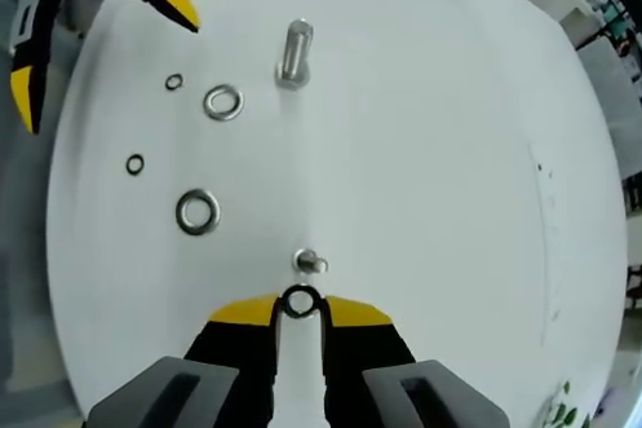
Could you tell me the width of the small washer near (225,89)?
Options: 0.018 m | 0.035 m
0.035 m
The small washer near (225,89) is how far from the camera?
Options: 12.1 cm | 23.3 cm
23.3 cm
